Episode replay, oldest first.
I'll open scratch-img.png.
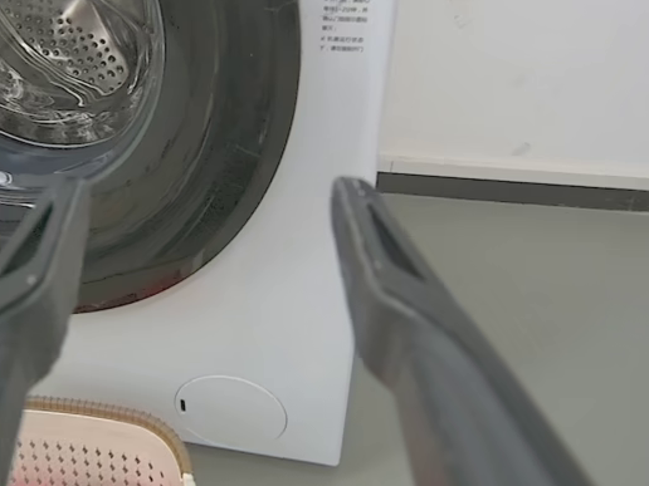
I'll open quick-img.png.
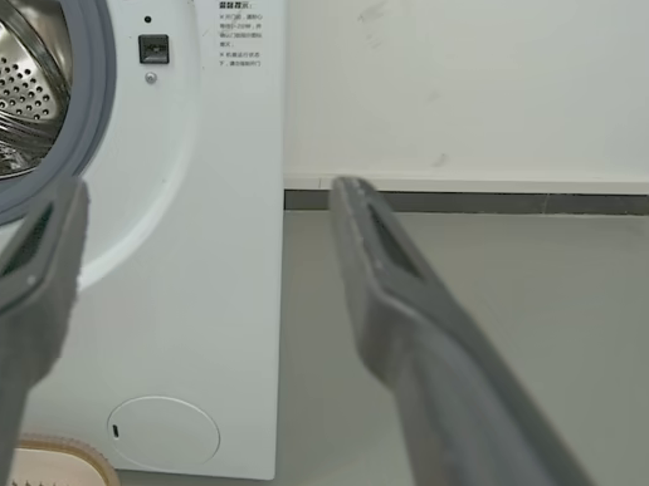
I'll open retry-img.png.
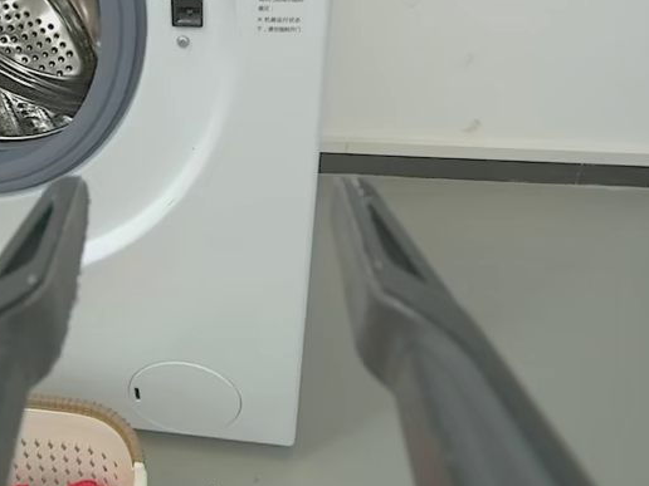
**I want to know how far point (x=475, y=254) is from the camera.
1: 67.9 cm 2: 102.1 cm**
2

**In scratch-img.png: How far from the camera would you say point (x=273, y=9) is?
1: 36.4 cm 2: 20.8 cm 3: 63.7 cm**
1

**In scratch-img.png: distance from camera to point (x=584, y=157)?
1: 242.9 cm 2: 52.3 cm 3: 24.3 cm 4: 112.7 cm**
4

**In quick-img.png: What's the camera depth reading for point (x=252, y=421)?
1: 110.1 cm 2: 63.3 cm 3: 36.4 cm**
2

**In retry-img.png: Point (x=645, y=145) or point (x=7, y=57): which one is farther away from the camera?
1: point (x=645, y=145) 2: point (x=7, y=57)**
1

